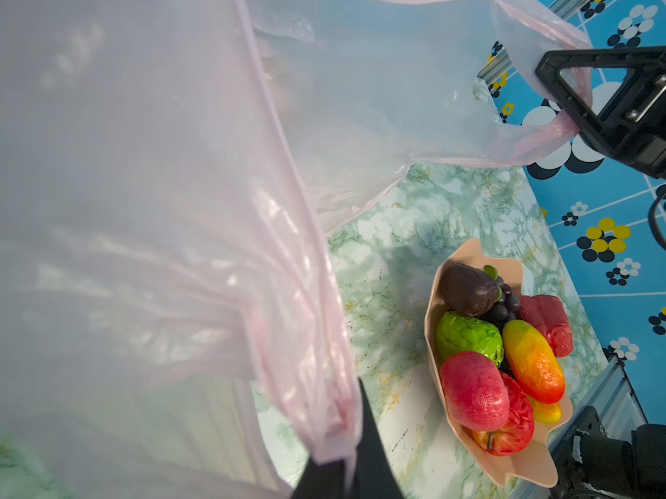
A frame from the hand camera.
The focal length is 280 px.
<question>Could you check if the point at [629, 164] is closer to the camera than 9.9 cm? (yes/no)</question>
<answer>no</answer>
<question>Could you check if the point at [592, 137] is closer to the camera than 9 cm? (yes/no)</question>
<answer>no</answer>
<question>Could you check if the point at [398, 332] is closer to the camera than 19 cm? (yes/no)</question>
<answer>no</answer>
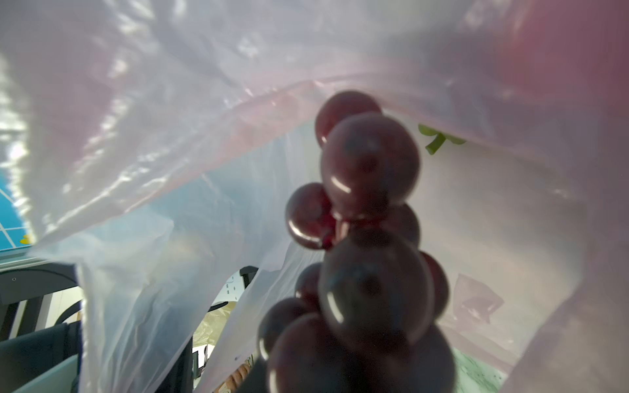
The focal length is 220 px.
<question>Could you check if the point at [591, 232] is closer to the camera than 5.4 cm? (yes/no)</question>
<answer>no</answer>
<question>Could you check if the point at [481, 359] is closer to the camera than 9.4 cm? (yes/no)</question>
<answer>no</answer>
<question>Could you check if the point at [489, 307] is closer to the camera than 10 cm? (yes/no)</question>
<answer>no</answer>
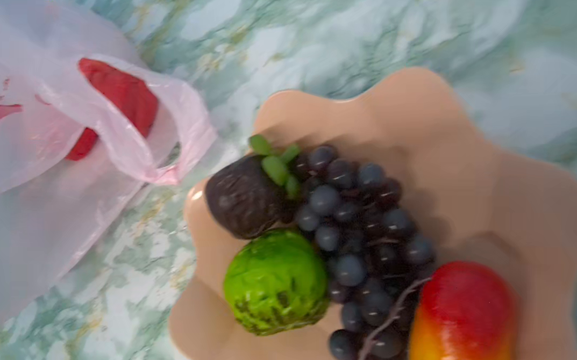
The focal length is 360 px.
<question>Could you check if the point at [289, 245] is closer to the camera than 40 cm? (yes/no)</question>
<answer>yes</answer>
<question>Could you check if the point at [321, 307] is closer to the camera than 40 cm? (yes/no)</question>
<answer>yes</answer>
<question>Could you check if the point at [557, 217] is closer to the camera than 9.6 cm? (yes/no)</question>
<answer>no</answer>
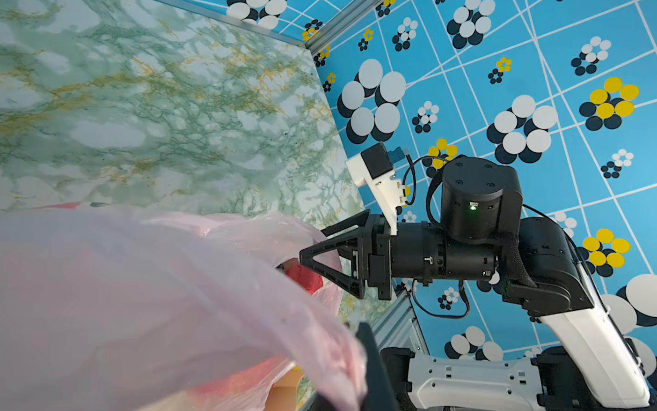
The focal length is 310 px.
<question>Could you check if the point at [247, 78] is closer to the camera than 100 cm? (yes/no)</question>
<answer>yes</answer>
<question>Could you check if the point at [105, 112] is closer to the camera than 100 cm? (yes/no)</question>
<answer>yes</answer>
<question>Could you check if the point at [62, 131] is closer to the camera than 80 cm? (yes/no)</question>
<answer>yes</answer>
